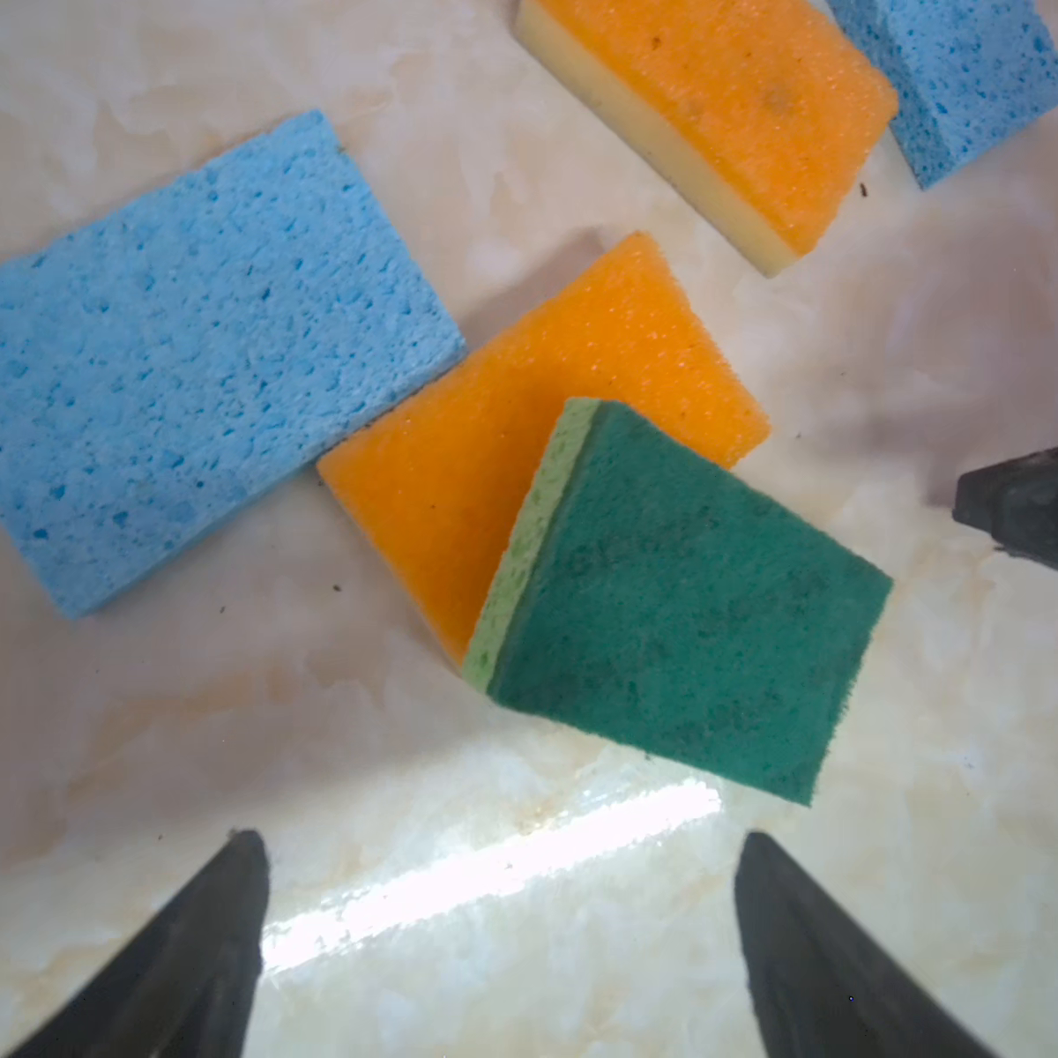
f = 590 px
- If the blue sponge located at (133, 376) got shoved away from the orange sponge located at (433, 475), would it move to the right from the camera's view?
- no
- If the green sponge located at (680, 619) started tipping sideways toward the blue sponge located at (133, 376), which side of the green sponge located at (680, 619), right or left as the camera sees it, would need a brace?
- left
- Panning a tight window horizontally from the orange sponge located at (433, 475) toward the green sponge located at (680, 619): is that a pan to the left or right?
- right
